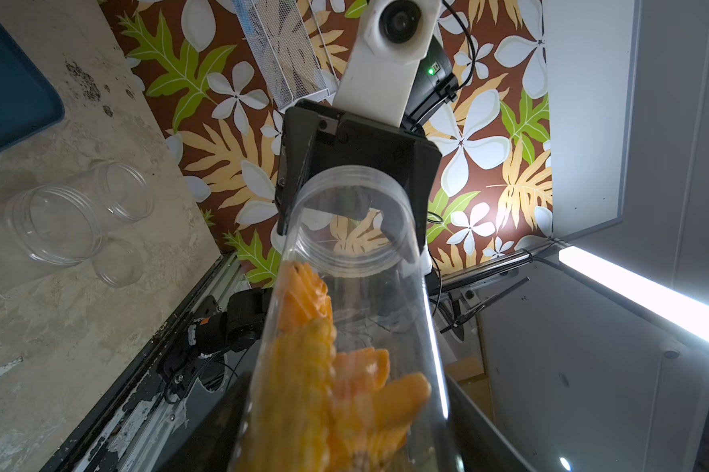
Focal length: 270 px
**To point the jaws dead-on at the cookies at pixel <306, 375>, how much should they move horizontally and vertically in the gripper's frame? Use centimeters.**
You'd go 1 cm to the left and 3 cm up.

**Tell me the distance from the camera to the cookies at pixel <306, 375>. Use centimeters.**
Around 7 cm.

